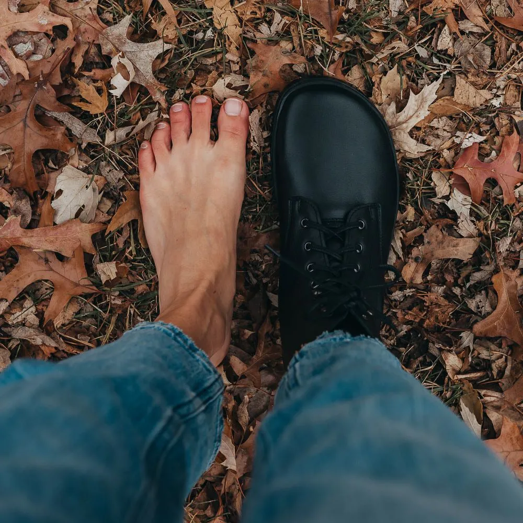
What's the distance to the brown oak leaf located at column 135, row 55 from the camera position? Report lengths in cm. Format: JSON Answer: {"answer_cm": 55.5}
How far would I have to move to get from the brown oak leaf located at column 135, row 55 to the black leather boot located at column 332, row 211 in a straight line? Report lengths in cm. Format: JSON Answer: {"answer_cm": 22.7}
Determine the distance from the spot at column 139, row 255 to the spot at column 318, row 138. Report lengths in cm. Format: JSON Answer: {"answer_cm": 20.2}
